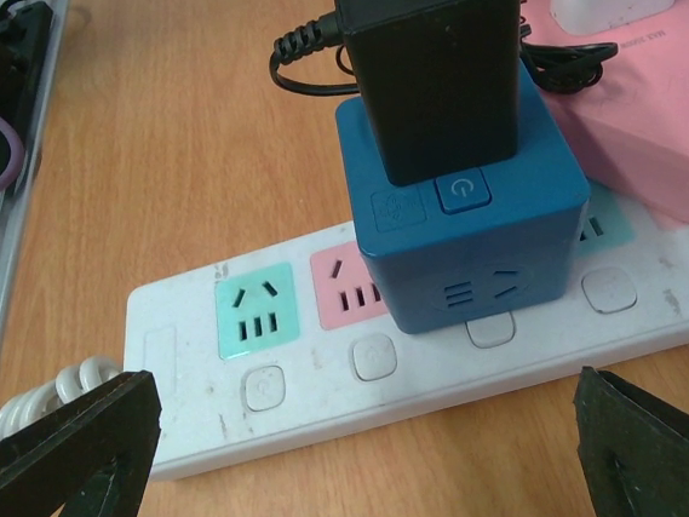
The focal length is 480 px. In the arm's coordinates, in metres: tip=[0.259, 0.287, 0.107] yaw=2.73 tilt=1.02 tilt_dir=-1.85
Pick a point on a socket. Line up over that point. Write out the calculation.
Socket: at (257, 305)
Going straight down, the gripper lands at: (418, 454)
Offset right in the image ≈ -0.059 m
Offset up in the image ≈ 0.052 m
Image right, in the arm's axes = (cos(yaw), sin(yaw)) = (cos(2.73), sin(2.73)) = (-0.916, 0.400)
Image up, in the arm's axes = (-sin(yaw), cos(yaw)) = (-0.400, -0.916)
Move = offset right × image right + offset up × image up = -0.059 × (-0.916, 0.400) + 0.052 × (-0.400, -0.916) = (0.033, -0.071) m
Goal = tip + move = (0.259, 0.287) + (0.033, -0.071) = (0.292, 0.216) m
Distance to move = √(0.033² + (-0.071)²) = 0.078 m
Already lined up (within 0.02 m)? 0.078 ≥ 0.02, so no
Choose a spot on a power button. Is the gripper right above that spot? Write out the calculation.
Power button: at (464, 190)
Going straight down, the gripper lands at: (418, 454)
Offset right in the image ≈ 0.025 m
Offset up in the image ≈ 0.051 m
Image right, in the arm's axes = (cos(yaw), sin(yaw)) = (cos(2.73), sin(2.73)) = (-0.916, 0.400)
Image up, in the arm's axes = (-sin(yaw), cos(yaw)) = (-0.400, -0.916)
Move = offset right × image right + offset up × image up = 0.025 × (-0.916, 0.400) + 0.051 × (-0.400, -0.916) = (-0.043, -0.037) m
Goal = tip + move = (0.259, 0.287) + (-0.043, -0.037) = (0.216, 0.250) m
Distance to move = √((-0.043)² + (-0.037)²) = 0.057 m
Lined up (within 0.02 m)? 0.057 ≥ 0.02, so no
